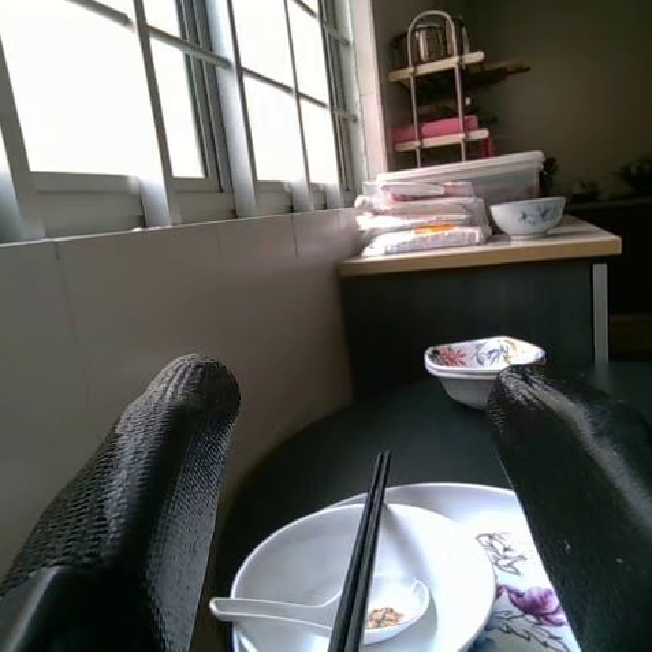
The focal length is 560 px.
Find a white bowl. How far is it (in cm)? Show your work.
Location: (526, 220)
Endpoints: (495, 223), (560, 215)
Span in pixels = sqrt((560 - 495)^2 + (223 - 215)^2) = 65 px
Physical span ≈ 9.8 cm
Depth = focal length * physical span / span in pixels = 560 * 9.8 / 65 = 84.4 cm
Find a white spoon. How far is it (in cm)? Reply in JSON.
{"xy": [402, 593], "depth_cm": 30.8}
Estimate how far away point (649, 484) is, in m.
0.062
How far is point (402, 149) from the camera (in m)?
1.340
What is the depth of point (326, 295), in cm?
82.3
